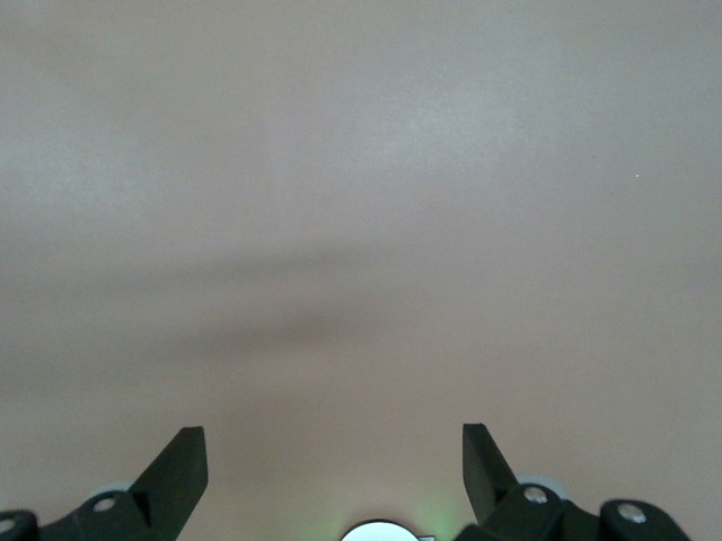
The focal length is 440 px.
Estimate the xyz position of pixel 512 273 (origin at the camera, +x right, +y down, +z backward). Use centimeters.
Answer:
(21.5, 0.2, -62.9)

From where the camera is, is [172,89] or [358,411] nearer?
[172,89]

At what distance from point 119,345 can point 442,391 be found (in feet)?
1.656

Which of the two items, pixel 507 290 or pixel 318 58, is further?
pixel 507 290

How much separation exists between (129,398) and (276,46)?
57.4cm

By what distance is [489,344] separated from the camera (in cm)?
65.3

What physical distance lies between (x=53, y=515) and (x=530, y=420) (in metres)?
0.812

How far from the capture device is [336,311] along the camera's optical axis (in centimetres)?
64.8

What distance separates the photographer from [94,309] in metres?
0.659

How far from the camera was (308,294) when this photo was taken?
0.645 meters

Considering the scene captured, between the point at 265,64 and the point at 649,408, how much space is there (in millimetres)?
756

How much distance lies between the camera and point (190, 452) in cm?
13.6

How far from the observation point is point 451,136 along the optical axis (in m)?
0.592

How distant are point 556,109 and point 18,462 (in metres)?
0.998

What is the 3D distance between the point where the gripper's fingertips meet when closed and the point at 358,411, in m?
0.542

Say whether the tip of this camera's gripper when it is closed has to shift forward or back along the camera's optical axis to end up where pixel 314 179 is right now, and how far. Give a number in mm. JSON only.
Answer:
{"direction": "forward", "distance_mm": 446}

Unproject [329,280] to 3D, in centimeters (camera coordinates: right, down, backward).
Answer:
(-4.9, 1.1, -63.9)

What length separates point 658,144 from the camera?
58.6cm

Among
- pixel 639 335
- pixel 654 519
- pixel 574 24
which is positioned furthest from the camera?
pixel 639 335

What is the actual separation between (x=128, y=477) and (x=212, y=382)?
0.234 metres

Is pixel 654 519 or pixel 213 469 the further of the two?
pixel 213 469

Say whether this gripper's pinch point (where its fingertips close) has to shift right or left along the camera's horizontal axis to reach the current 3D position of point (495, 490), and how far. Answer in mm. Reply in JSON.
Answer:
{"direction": "right", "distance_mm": 46}

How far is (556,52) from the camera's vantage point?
1.858 ft

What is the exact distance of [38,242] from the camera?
63.9 cm

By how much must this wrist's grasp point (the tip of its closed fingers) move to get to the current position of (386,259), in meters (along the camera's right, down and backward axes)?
(0.043, -0.078, -0.467)

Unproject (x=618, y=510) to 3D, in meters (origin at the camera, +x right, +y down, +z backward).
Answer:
(0.058, 0.054, -0.098)

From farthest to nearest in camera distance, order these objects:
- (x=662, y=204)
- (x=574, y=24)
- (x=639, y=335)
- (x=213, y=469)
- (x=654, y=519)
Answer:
1. (x=213, y=469)
2. (x=639, y=335)
3. (x=662, y=204)
4. (x=574, y=24)
5. (x=654, y=519)
